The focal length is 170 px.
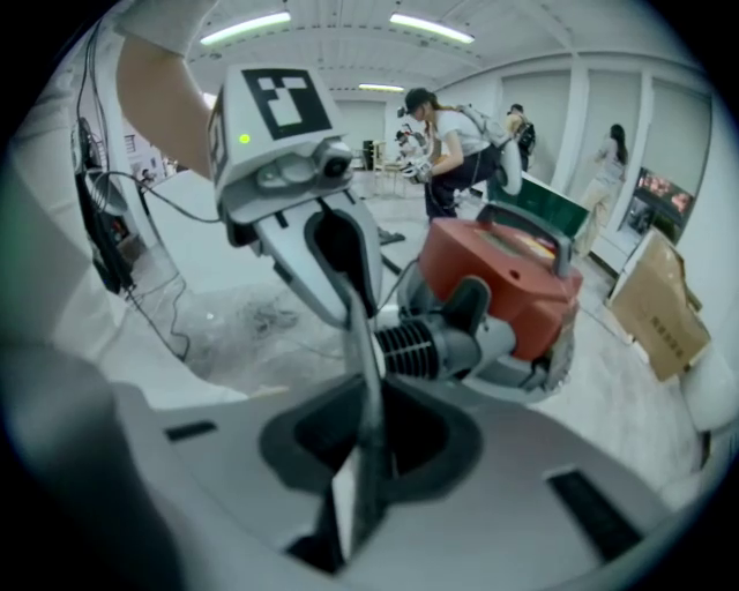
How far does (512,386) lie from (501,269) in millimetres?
131

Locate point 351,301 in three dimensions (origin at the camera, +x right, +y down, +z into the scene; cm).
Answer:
(-1.7, 0.9, 13.5)

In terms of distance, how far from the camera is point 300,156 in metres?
0.098

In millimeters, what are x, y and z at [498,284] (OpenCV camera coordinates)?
(102, -5, 123)

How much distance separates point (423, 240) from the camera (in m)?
1.149

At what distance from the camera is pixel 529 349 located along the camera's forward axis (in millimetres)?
132

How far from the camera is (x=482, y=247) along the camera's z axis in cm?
15.2

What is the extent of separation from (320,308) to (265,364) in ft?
1.757

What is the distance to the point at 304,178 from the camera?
10.3 centimetres

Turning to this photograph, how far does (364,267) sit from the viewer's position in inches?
6.05

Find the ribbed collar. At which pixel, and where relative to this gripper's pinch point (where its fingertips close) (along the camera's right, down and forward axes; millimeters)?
(422, 344), offset (44, -12, 19)

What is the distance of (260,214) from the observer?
0.097 m

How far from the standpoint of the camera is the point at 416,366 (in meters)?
0.123

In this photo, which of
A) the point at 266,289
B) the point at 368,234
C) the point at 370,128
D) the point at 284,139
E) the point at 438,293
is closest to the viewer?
the point at 284,139

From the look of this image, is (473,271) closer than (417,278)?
Yes

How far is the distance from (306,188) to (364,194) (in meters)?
2.481

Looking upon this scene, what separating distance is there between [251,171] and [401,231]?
4.142 feet

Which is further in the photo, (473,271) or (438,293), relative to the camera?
(438,293)
